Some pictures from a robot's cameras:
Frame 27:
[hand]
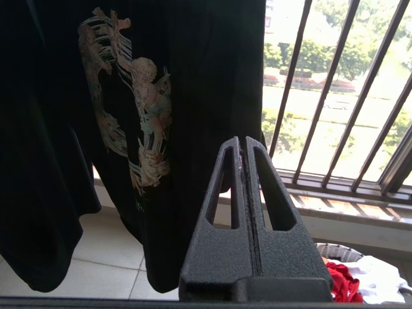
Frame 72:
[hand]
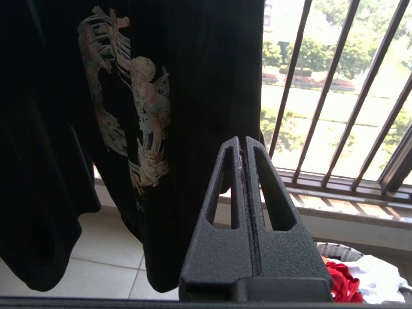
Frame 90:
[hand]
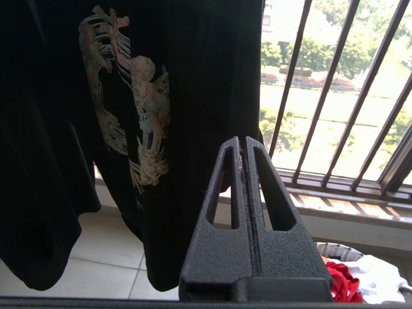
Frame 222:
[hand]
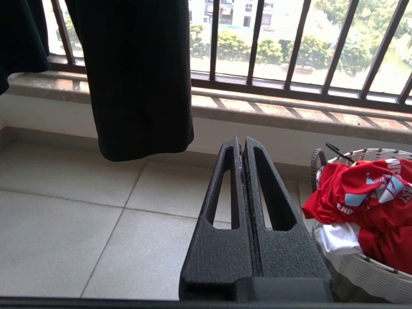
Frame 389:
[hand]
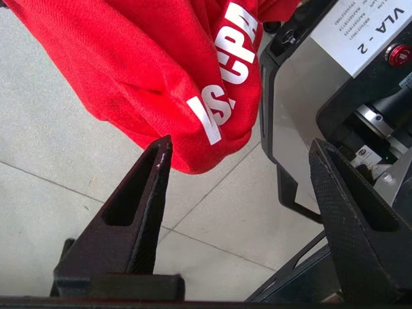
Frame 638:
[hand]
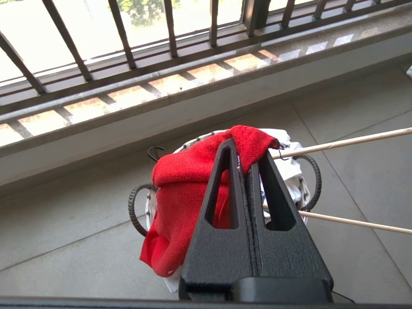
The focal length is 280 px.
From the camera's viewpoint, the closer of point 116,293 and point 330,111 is point 116,293.
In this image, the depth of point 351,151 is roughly 1062 mm.
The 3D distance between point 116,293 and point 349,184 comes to 878 mm.
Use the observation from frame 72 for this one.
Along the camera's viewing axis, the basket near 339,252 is 944 mm out.
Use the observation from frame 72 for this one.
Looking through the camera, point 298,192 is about 1192 mm away.
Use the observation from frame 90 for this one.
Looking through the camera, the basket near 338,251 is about 943 mm away.
